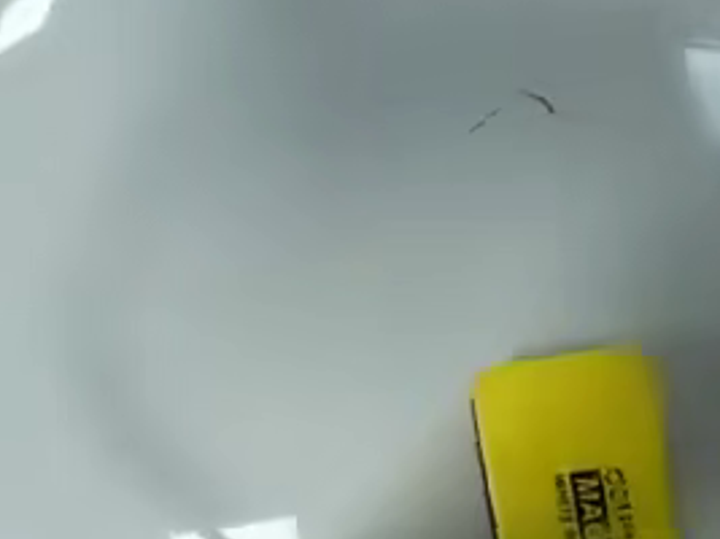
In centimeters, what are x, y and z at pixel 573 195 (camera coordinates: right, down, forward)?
(6.9, -2.7, 18.2)

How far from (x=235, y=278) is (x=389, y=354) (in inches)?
2.39

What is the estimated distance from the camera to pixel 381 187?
194 mm

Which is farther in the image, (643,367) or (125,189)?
(125,189)

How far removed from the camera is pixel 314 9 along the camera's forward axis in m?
0.23

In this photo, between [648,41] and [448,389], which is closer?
[448,389]

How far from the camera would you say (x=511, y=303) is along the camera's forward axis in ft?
0.57

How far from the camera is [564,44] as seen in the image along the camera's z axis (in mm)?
203

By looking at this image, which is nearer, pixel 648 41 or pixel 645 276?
pixel 645 276

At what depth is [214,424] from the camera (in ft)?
0.59

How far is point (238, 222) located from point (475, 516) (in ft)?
0.42

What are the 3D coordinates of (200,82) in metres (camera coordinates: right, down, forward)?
(-0.072, -0.080, 0.227)

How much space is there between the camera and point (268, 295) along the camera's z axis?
190mm

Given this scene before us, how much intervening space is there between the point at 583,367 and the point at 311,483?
3.54 inches

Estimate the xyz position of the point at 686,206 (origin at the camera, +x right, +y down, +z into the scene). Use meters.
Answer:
(0.109, -0.027, 0.174)

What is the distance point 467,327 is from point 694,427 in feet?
0.26

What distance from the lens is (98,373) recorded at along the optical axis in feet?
0.64

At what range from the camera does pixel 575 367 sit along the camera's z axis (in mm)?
139

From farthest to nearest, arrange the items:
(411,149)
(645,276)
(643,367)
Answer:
(411,149), (645,276), (643,367)

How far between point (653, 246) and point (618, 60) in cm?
8.1

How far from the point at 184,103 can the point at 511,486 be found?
0.19m

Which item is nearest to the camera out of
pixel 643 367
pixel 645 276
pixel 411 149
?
pixel 643 367

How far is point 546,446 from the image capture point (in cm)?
13.4
